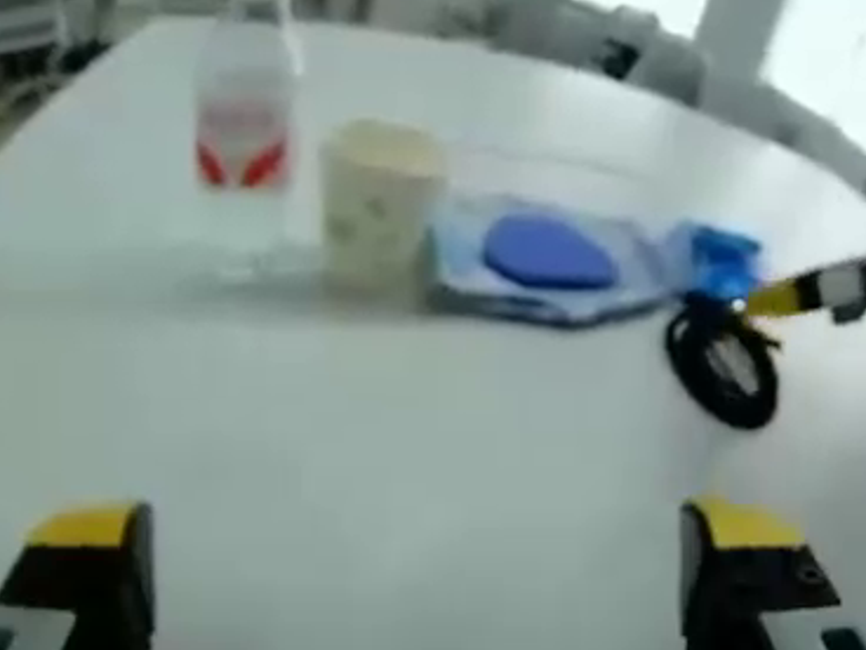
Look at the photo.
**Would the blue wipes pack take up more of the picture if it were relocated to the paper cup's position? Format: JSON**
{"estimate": "yes"}

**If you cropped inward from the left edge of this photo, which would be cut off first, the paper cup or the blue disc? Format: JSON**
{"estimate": "the paper cup"}

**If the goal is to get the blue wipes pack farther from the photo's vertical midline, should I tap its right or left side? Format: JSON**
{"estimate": "left"}

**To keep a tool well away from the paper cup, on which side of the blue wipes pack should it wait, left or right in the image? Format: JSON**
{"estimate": "right"}

